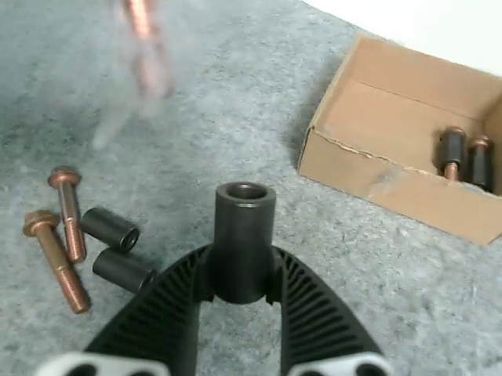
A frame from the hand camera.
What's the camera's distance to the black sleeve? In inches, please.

3.8 inches

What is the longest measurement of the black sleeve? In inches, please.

1.4 inches

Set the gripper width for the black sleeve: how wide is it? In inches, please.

0.7 inches

